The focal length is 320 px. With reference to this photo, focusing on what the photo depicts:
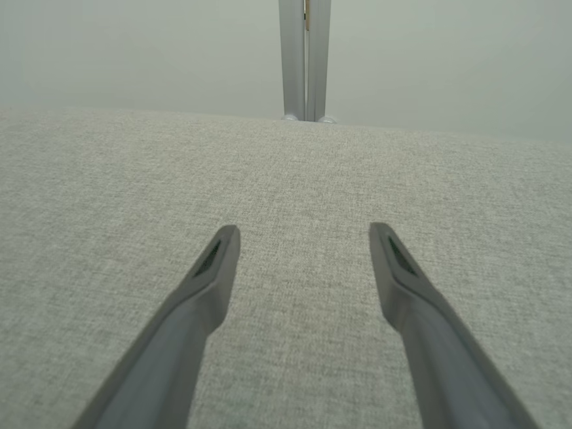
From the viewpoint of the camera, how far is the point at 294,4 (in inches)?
18.57

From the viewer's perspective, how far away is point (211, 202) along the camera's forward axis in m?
0.179

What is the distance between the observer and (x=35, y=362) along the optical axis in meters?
0.114

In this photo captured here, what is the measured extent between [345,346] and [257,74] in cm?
52.9

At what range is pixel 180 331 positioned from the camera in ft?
0.231

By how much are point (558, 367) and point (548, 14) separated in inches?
19.84

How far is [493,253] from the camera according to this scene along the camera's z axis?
0.147 m

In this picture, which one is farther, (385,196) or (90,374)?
(385,196)

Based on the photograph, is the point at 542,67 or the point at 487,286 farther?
the point at 542,67

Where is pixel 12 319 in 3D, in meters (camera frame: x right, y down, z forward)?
(-0.109, 0.042, 0.127)

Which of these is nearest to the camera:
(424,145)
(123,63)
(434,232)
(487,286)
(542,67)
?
(487,286)

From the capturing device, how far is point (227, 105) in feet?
1.970

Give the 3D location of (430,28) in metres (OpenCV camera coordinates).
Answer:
(0.207, -0.267, 0.447)

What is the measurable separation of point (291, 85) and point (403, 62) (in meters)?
0.186

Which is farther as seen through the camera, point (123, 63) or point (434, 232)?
point (123, 63)

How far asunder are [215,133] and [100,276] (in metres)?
0.147

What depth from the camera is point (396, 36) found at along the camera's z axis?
0.464 meters

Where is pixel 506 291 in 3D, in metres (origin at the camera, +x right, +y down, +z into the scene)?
(0.091, 0.032, 0.131)

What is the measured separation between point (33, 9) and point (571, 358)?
843mm

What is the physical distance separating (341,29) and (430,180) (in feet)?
1.259

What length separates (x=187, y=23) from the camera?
521mm

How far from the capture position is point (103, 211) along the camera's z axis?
176 millimetres

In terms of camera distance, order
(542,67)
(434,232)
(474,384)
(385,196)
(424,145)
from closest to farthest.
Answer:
1. (474,384)
2. (434,232)
3. (385,196)
4. (424,145)
5. (542,67)
